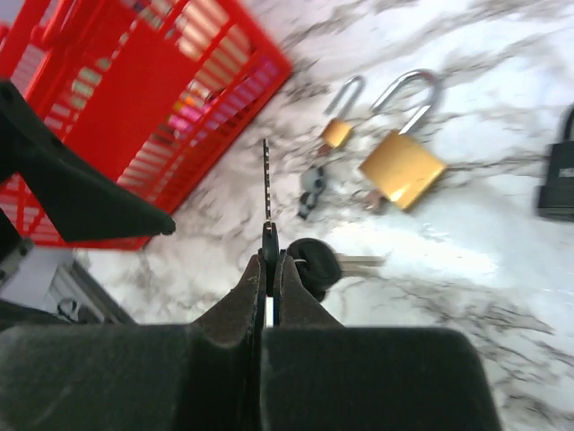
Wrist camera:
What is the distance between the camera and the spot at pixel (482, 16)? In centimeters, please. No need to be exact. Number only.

31

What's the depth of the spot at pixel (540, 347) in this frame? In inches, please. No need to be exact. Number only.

9

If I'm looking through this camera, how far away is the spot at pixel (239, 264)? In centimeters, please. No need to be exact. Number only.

43

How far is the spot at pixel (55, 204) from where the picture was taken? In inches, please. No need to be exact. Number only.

8

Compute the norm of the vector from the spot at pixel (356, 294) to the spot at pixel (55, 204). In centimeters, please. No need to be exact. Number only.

24

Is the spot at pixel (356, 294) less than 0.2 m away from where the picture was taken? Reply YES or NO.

NO

